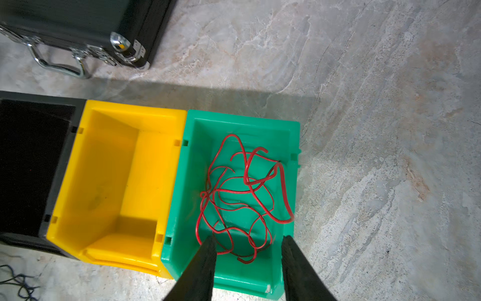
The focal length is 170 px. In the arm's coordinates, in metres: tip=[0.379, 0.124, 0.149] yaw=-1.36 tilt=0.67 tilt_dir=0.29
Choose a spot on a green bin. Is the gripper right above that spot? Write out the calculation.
Green bin: pixel (242, 284)
Where the gripper would land: (252, 209)
Offset right in the picture ≈ -0.012 m
Offset up in the picture ≈ -0.068 m
Picture right, in the arm's axes = (cos(yaw), sin(yaw)) = (cos(-1.36), sin(-1.36)) = (0.209, -0.978)
Picture up, in the arm's axes = (-sin(yaw), cos(yaw)) = (0.978, 0.209)
Move = offset right * picture right + offset up * picture up = -0.012 * (0.209, -0.978) + (-0.068) * (0.978, 0.209) = (-0.069, -0.002) m
Goal = tip + move = (0.379, 0.124) + (-0.069, -0.002) = (0.310, 0.122) m
Length of the move = sqrt((-0.069)^2 + (-0.002)^2) = 0.069 m
Lined up (within 0.02 m)? 0.069 >= 0.02, so no
